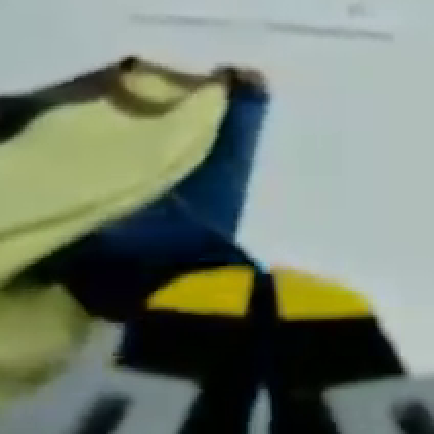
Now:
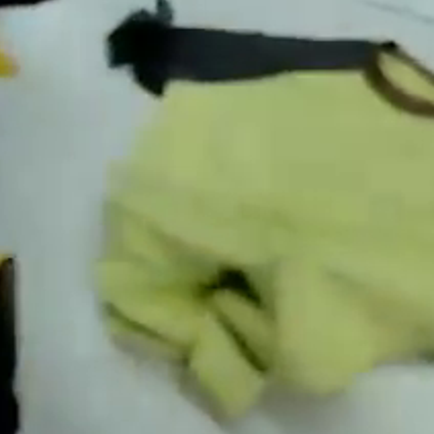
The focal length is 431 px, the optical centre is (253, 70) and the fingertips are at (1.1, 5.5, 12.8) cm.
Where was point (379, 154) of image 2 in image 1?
[114, 166]
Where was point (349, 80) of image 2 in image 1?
[92, 103]
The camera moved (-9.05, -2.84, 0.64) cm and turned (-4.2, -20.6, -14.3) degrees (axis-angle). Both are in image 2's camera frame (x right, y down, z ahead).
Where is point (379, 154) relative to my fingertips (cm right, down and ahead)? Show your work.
In image 1: (114, 166)
Lens distortion: too large to triangulate
Estimated depth: about 29.0 cm
Right of the camera: about 8.9 cm
Down from the camera: about 5.9 cm
Offset = (right, down, depth) - fingertips = (8.9, 5.9, 29.0) - (1.1, 5.5, 12.8) = (7.8, 0.4, 16.2) cm
Between the fingers? no
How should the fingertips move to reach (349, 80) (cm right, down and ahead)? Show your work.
In image 1: (92, 103)
Lens distortion: too large to triangulate
Estimated depth: about 36.6 cm
Right of the camera: about 8.3 cm
Down from the camera: about 0.9 cm
Offset = (right, down, depth) - fingertips = (8.3, 0.9, 36.6) - (1.1, 5.5, 12.8) = (7.2, -4.6, 23.8) cm
Between the fingers? no
